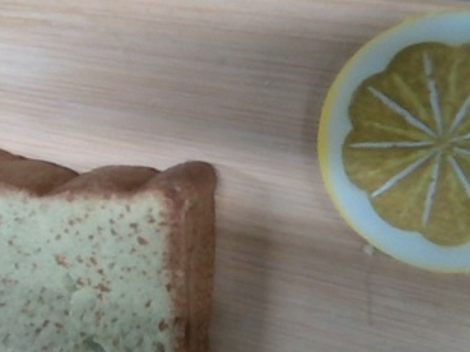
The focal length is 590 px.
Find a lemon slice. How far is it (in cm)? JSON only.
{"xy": [460, 138], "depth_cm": 12.9}
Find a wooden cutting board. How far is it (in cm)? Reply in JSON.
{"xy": [76, 69], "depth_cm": 16.3}
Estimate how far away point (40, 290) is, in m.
0.167
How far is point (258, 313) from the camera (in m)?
0.163
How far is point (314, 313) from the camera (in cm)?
15.7
